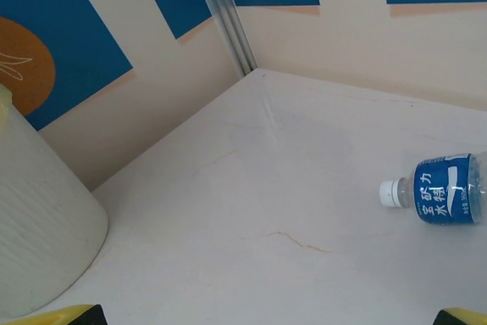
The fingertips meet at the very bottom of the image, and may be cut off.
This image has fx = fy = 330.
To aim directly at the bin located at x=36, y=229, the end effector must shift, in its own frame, down.
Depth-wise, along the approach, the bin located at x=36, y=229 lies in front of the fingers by 29.6 cm.
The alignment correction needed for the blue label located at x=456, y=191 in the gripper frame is 16.9 cm to the right and 5.1 cm down.
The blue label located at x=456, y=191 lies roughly 26.8 cm from the fingertips.
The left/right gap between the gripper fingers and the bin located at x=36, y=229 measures 29.9 cm to the left.
